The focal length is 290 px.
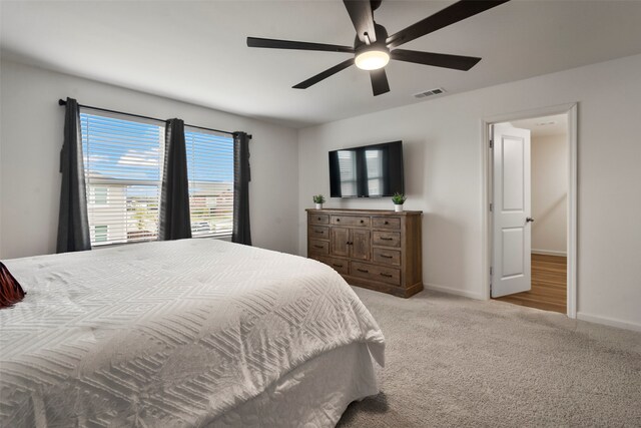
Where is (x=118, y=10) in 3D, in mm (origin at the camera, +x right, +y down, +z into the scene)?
(-1314, -1324, 1907)

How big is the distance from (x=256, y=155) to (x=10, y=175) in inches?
106

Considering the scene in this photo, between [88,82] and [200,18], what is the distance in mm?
1851

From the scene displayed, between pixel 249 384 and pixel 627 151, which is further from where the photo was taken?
pixel 627 151

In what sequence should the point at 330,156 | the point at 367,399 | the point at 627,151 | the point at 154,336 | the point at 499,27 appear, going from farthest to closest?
the point at 330,156
the point at 627,151
the point at 499,27
the point at 367,399
the point at 154,336

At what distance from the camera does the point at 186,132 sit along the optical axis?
3818 mm

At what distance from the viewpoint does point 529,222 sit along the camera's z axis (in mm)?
3785

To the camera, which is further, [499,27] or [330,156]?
[330,156]

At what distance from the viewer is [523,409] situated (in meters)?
1.61

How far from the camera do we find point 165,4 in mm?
1858

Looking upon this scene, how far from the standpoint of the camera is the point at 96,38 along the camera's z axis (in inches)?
87.7

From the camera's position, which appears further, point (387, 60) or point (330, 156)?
point (330, 156)

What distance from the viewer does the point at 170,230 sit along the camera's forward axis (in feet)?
11.5

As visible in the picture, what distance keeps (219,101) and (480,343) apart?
3.79m

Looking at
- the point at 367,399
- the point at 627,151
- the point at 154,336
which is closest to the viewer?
the point at 154,336

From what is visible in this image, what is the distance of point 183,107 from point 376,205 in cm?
289

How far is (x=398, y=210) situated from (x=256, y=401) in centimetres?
290

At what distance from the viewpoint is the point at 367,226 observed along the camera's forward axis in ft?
12.5

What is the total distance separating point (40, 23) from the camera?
2.04 meters

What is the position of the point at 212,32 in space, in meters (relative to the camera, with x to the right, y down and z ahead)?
(-0.80, -1.34, 2.16)

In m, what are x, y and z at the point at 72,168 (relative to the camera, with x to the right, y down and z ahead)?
(-2.40, -0.44, 2.83)

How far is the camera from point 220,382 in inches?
40.1

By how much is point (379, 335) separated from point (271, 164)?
3.65 m
